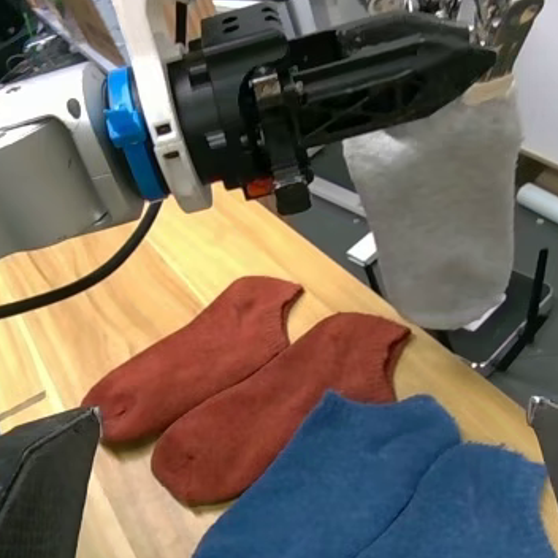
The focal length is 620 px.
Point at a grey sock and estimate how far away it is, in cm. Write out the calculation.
Position in the image: (441, 202)
Edges: (374, 238), (514, 196)
Size in the image = √((514 - 374)² + (238 - 196)²) = 146 px
Actual size ≈ 7.6 cm
Depth = focal length × actual size / size in the image = 620 × 7.6 / 146 = 32.3 cm
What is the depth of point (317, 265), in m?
0.499
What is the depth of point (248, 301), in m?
0.488
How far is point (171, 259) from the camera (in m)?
0.568
